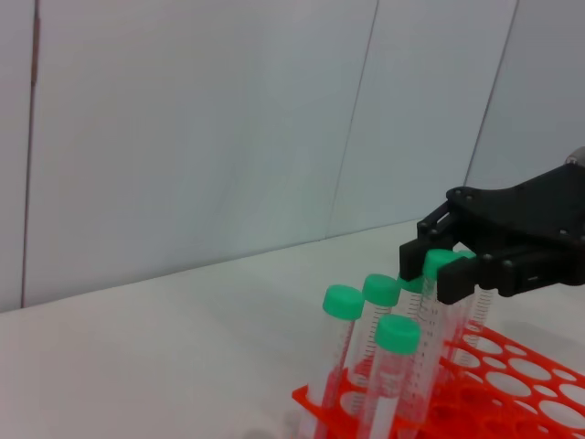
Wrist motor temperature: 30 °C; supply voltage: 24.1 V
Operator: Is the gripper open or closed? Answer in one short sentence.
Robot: The gripper looks closed around a tube.
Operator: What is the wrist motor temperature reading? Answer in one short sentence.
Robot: The wrist motor temperature is 30 °C.
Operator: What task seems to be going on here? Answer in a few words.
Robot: Handling capped tubes in a rack
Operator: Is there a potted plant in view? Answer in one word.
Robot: No
Operator: distance the tube at x=427, y=319 and the rack at x=512, y=366
Use centimeters. Reply in plain English.
Robot: From the tube at x=427, y=319 to the rack at x=512, y=366 it is 12.5 cm.
Operator: Based on this photo, what's the distance between the spot at pixel x=563, y=232 and the spot at pixel x=37, y=211 (centimeters)? Reply in plain English.
Robot: Straight-line distance, the spot at pixel x=563, y=232 to the spot at pixel x=37, y=211: 36.4 cm.
Operator: How far is the tube at x=427, y=319 from where the picture was taken (centimeters)? Reply in plain English.
Robot: The photo places the tube at x=427, y=319 at a depth of 30.4 cm.
